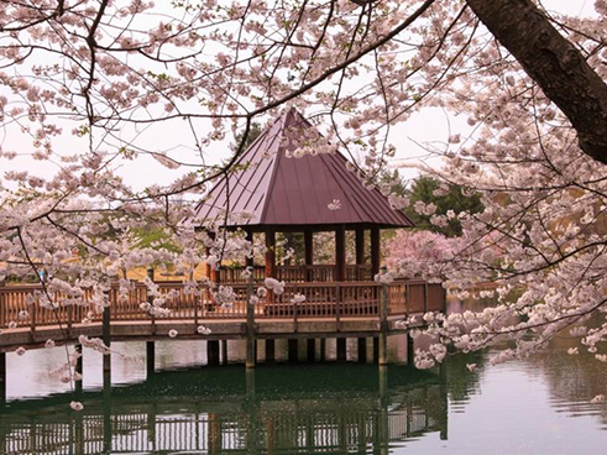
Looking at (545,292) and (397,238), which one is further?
(397,238)

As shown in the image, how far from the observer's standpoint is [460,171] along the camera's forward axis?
10192 millimetres

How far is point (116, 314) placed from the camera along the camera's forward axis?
20937 mm

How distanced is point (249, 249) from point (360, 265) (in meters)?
15.0

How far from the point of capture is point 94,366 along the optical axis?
79.0 ft

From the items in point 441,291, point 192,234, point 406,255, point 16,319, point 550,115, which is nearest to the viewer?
point 550,115

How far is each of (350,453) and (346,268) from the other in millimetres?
8839

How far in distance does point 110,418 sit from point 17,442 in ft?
7.59

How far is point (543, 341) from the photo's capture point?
9.45 m

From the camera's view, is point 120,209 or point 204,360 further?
point 204,360

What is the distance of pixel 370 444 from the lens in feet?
49.3

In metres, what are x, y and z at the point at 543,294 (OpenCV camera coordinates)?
(2.57, 0.72, 10.60)

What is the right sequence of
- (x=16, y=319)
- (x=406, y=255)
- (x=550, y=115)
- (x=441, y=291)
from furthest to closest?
(x=406, y=255), (x=441, y=291), (x=16, y=319), (x=550, y=115)

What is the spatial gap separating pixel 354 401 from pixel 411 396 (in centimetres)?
148

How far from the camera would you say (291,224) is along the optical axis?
71.0ft

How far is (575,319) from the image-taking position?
7.90m

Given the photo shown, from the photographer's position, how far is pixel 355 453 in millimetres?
14456

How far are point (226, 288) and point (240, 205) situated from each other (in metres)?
14.3

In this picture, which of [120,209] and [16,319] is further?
[16,319]

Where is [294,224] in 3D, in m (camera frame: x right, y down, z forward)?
(-0.19, -0.07, 21.66)

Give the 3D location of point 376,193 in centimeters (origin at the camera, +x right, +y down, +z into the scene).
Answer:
(181, -84, 2442)

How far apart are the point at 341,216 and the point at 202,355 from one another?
271 inches

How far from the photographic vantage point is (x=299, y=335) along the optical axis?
20565mm
